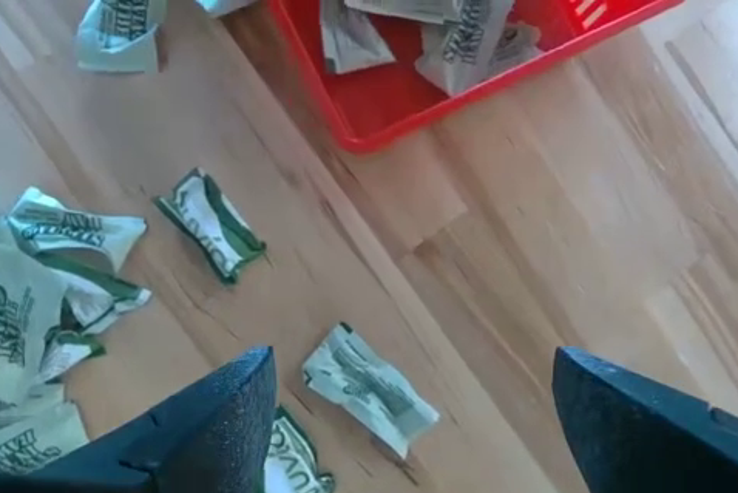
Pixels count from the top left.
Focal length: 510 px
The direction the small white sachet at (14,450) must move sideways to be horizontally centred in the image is right.
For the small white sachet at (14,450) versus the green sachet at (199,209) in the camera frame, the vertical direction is down.
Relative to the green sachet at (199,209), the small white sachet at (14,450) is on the left in the image.
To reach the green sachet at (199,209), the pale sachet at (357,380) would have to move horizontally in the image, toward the left.
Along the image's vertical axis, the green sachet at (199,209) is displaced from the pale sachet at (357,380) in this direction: up.
